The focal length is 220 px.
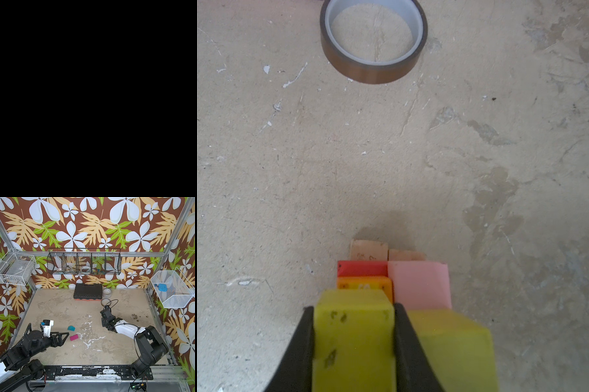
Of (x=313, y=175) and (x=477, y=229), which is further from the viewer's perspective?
(x=477, y=229)

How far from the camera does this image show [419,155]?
0.613 ft

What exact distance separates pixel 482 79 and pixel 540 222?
4.88 inches

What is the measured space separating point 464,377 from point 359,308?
0.044 meters

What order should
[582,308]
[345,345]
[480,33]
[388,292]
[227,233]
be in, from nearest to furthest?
[345,345]
[388,292]
[227,233]
[582,308]
[480,33]

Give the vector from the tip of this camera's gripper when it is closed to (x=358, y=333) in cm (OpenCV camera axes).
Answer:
(0.8, -0.4, -1.4)

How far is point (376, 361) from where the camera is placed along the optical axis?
3.05 inches

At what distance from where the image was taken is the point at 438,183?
0.186 m

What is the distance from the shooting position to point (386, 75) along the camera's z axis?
187 millimetres

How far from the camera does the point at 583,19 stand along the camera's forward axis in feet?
0.887

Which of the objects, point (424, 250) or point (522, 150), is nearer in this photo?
point (424, 250)

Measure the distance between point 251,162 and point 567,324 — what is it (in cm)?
25.5

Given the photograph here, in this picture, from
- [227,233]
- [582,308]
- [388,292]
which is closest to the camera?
[388,292]

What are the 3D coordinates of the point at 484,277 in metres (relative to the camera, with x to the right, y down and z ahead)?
(0.064, 0.056, 0.179)

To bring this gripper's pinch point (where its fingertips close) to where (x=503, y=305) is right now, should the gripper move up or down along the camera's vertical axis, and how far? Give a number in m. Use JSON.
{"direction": "down", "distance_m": 0.023}

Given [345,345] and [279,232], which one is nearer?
[345,345]

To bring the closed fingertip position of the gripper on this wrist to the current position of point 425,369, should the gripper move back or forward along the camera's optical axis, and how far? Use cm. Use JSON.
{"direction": "back", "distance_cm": 2.9}

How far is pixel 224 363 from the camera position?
12.0 centimetres

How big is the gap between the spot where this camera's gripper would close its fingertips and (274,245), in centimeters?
8.1

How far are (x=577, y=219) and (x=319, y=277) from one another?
0.208m

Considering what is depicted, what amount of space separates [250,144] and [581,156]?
277 mm

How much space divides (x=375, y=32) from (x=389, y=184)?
0.446 feet

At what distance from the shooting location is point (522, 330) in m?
0.178

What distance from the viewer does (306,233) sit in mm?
150

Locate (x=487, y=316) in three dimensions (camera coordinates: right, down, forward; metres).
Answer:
(0.063, 0.080, 0.173)

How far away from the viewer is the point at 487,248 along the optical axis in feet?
0.605

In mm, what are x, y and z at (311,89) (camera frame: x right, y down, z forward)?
(-68, -84, 175)
